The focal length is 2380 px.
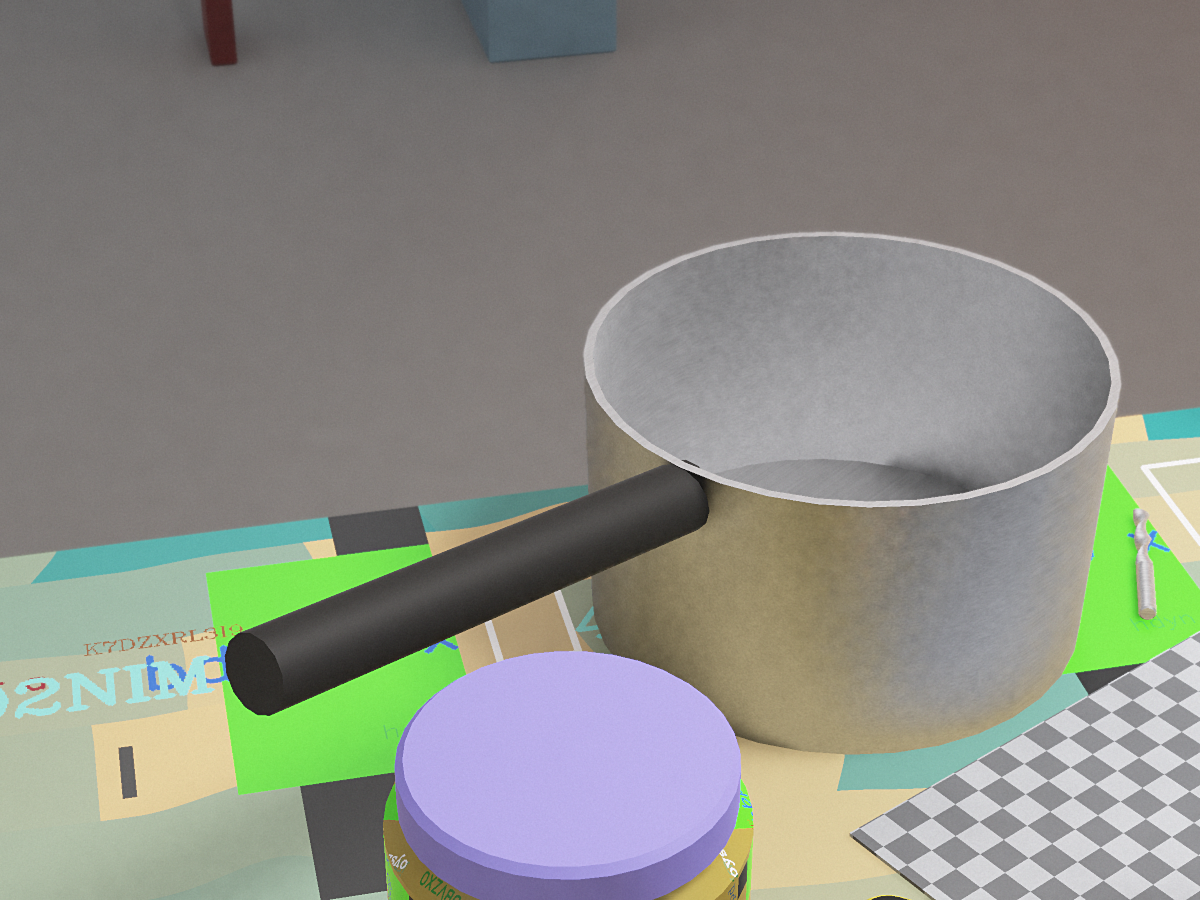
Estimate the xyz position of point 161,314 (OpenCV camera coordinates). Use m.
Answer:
(-0.472, -0.146, 2.562)

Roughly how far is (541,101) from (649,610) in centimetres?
232.4

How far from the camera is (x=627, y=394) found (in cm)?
81.3

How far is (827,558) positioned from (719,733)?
0.452ft

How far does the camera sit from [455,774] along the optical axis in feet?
1.83

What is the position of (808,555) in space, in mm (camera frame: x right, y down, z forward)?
(61, 31, 700)

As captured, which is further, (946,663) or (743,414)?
(743,414)

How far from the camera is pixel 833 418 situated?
34.07 inches

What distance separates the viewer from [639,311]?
0.80m

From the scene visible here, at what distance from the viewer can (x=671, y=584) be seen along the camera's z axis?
0.73m

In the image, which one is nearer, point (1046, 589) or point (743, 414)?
point (1046, 589)

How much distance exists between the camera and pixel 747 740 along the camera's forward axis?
0.75 m

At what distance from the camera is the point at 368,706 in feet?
2.50

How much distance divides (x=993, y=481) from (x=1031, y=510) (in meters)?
0.14

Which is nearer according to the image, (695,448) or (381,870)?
(381,870)

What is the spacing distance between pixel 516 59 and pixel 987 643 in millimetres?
2466

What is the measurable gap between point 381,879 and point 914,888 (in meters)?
0.15

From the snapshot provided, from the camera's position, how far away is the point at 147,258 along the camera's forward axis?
2.67 metres

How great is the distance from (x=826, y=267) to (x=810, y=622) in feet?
0.55

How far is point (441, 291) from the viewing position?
2.60 metres

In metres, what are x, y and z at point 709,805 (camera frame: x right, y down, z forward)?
(0.025, 0.082, 0.550)
